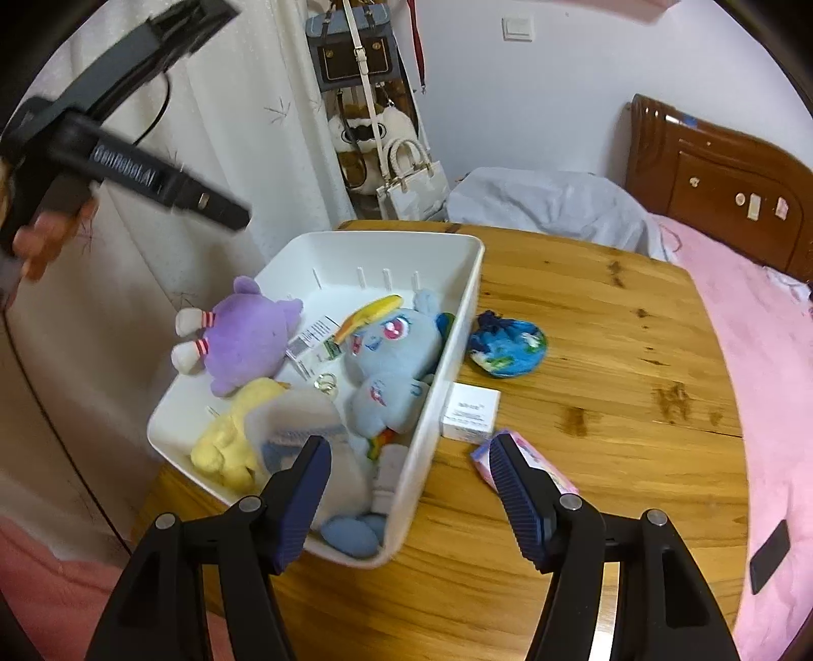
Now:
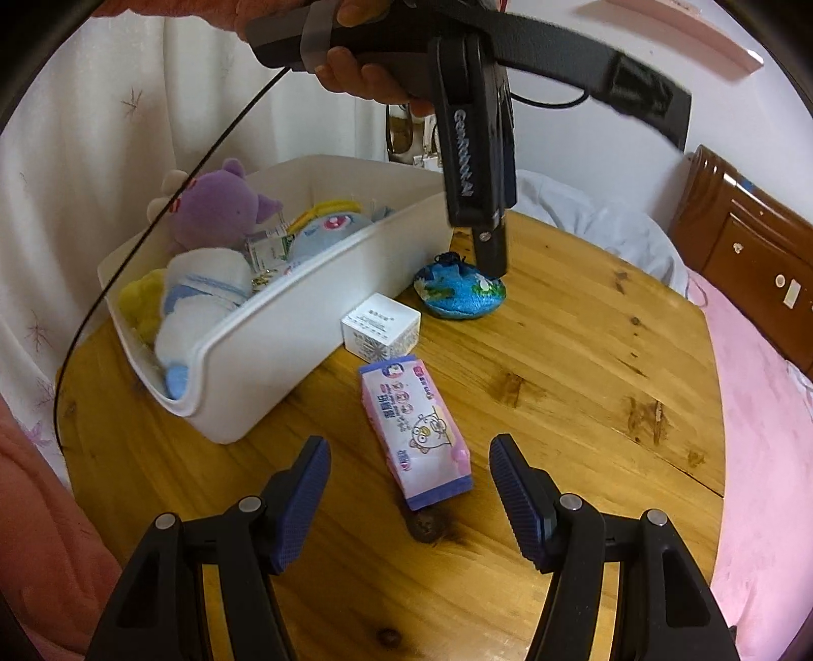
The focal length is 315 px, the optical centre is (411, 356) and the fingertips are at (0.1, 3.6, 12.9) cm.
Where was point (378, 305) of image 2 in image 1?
[462, 395]
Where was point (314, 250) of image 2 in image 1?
[391, 365]
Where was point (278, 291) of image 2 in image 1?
[421, 434]
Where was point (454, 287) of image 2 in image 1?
[512, 354]
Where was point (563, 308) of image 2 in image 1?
[586, 327]
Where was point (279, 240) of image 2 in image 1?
[322, 346]
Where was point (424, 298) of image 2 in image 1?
[488, 369]
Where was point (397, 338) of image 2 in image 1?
[492, 421]
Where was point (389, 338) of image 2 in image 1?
[488, 425]
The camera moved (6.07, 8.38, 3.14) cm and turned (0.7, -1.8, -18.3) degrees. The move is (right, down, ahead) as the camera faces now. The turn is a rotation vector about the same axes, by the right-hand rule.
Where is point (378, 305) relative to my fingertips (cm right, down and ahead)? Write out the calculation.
In image 1: (462, 395)
Lens distortion: small
With the camera's turn undone = (462, 395) rotated by (-0.7, 1.8, 18.3) degrees = (457, 415)
Shift in y = 415 - 305 = 110 px
Pixels from centre = 415 - 356 = 59 px
Depth = (focal length * move down - pixels from centre * move ahead) / shift = (315 * 8.38 - 59 * 3.14) / 110 = (2639.7 - 185.26) / 110 = 2454.44 / 110 = 22.3 cm
Right of the camera = (x - centre x) * depth / focal length = (378 - 411) * 22.3 / 315 = -2.3 cm
Down from the camera = (y - centre y) * depth / focal length = (305 - 356) * 22.3 / 315 = -3.6 cm
Offset = (right, down, depth) - fingertips = (-2.3, -3.6, 22.3) - (0.1, 3.6, 12.9) = (-2.4, -7.2, 9.4) cm
Would the fingertips close on that exact spot? no
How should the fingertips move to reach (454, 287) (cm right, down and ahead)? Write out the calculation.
In image 1: (512, 354)
Lens distortion: small
With the camera's turn undone = (512, 354) rotated by (-0.7, 1.8, 18.3) degrees = (518, 392)
Shift in y = 392 - 287 = 105 px
Pixels from centre = 392 - 356 = 36 px
Depth = (focal length * move down - pixels from centre * move ahead) / shift = (315 * 8.38 - 36 * 3.14) / 105 = (2639.7 - 113.04) / 105 = 2526.66 / 105 = 24.1 cm
Right of the camera: about 3.4 cm
Down from the camera: about -5.5 cm
Offset = (right, down, depth) - fingertips = (3.4, -5.5, 24.1) - (0.1, 3.6, 12.9) = (3.3, -9.1, 11.2) cm
Would the fingertips close on that exact spot? no
